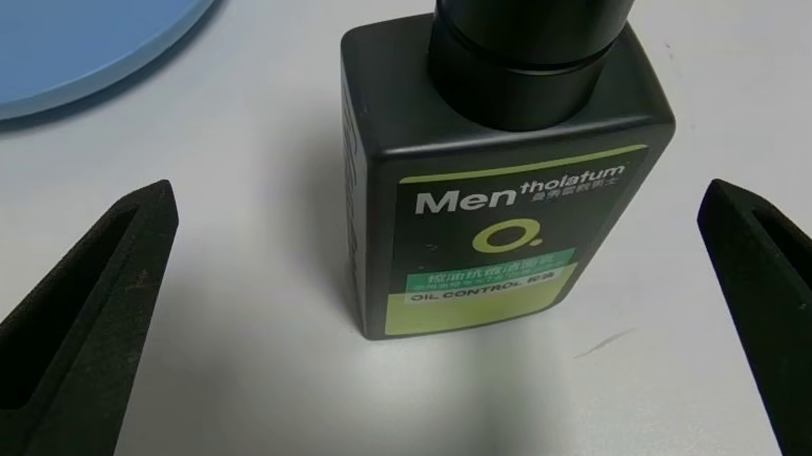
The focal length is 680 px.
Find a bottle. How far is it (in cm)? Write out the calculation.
Location: (509, 123)
Opposite edges: (343, 95), (657, 83)
Apparent size = √((657 - 343)² + (95 - 83)²) = 314 px
True size ≈ 6.1 cm
Depth = focal length × true size / apparent size = 680 × 6.1 / 314 = 13.2 cm
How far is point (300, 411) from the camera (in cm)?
20.2
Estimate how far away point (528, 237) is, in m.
0.158
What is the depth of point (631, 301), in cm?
22.0
